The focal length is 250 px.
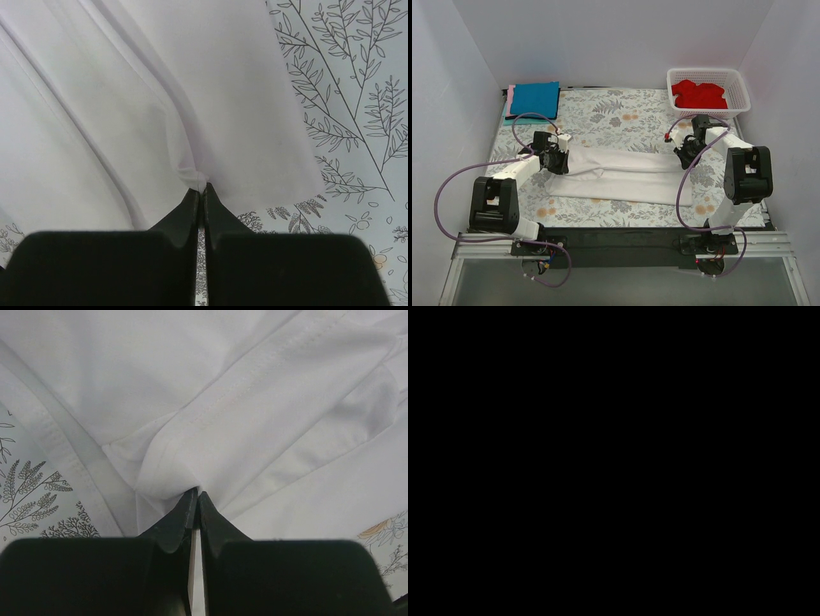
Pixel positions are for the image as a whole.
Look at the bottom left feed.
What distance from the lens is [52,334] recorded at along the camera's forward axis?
128 millimetres

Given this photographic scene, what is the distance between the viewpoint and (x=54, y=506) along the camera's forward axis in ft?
0.511

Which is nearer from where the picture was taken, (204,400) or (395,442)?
(204,400)

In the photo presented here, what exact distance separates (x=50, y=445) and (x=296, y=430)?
150 millimetres

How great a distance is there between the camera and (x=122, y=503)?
0.164 meters

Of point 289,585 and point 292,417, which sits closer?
point 289,585

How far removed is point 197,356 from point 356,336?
0.097 metres

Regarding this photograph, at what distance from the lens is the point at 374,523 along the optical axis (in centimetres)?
20.8

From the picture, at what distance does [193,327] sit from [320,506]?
15.4 centimetres

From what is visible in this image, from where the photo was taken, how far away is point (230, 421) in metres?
0.153

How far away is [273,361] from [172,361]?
0.198 ft

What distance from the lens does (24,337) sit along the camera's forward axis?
12.6 cm

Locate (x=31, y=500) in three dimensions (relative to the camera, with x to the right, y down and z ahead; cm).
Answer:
(-10.3, 2.1, 15.2)

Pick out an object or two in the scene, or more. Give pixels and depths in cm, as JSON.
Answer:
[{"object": "white cloth", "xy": [210, 412], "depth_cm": 15.1}]

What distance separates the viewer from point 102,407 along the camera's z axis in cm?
14.2

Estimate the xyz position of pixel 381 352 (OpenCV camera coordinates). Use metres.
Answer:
(0.114, -0.070, 0.154)

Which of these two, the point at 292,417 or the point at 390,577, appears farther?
the point at 390,577

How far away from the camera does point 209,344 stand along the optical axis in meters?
0.143
